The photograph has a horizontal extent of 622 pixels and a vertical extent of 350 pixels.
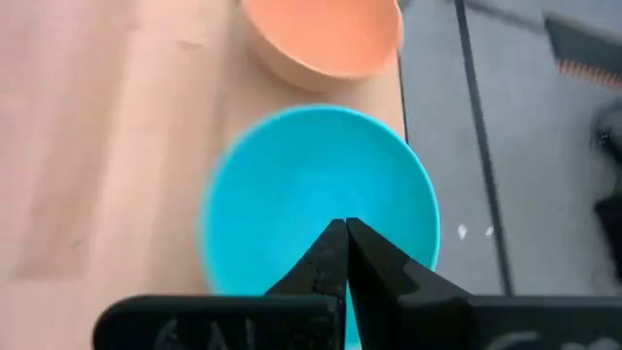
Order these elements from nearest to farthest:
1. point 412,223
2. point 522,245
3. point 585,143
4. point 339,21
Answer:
point 412,223, point 339,21, point 522,245, point 585,143

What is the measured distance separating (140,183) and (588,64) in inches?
116.33

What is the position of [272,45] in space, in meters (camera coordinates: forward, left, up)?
(0.250, 0.032, 0.105)

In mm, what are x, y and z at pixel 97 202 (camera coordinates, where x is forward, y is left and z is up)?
(272, 188, -23)

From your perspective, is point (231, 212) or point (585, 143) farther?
point (585, 143)

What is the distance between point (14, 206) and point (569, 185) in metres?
2.293

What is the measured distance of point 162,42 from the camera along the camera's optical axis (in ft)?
1.093

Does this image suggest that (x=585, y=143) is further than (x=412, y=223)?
Yes

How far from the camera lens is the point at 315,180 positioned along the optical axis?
25.2 cm

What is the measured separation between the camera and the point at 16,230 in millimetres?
249

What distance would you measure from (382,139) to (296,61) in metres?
0.096

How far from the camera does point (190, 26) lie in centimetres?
34.9

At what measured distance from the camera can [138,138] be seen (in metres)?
0.298

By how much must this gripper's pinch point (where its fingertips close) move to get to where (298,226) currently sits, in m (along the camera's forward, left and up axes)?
(0.150, 0.022, -0.022)

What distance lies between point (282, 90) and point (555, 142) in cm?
212.6

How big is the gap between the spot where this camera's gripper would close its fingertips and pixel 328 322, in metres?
0.075

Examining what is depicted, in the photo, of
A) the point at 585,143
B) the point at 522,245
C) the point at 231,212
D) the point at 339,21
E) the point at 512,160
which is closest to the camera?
the point at 231,212

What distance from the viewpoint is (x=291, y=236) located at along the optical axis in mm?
255

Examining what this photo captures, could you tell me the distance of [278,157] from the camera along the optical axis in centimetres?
22.3

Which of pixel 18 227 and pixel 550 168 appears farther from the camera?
pixel 550 168

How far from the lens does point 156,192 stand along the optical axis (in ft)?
0.952

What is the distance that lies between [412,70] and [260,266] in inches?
64.31

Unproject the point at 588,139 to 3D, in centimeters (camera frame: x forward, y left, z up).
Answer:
(195.4, -173.5, 23.4)

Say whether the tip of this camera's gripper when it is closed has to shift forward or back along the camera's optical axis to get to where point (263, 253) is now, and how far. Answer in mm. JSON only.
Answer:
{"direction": "forward", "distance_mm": 123}

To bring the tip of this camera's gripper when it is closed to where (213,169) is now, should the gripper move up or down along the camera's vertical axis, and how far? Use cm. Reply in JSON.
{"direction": "up", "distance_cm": 2.6}

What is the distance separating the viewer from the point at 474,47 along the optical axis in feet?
6.081

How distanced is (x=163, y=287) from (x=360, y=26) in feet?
1.048
